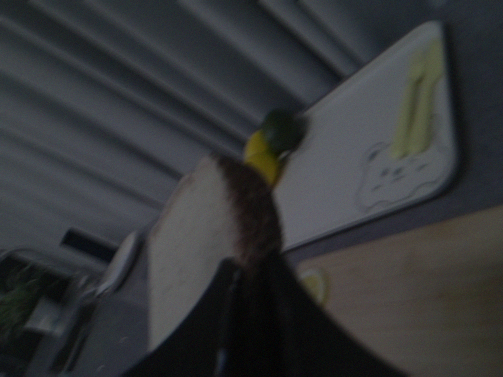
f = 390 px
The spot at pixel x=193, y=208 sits fifteen centimetres from the camera.
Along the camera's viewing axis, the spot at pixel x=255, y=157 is sixty-three centimetres out.
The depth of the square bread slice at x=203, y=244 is fourteen centimetres.
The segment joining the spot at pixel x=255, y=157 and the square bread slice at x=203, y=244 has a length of fifty centimetres.
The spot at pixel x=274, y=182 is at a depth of sixty-five centimetres.
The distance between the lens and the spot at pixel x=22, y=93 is ninety-one centimetres.
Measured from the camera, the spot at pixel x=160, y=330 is eighteen centimetres away.
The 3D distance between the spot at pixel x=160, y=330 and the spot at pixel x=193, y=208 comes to seven centimetres.
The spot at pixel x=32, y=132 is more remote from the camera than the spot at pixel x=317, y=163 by forty-seven centimetres.
